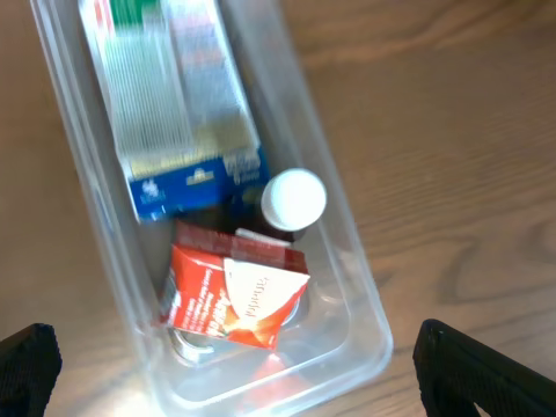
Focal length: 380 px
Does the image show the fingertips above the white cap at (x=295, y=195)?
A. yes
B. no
B
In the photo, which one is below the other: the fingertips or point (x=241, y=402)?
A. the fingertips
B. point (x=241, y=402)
B
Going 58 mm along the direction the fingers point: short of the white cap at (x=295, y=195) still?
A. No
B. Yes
B
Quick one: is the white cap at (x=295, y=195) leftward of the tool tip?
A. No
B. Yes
A
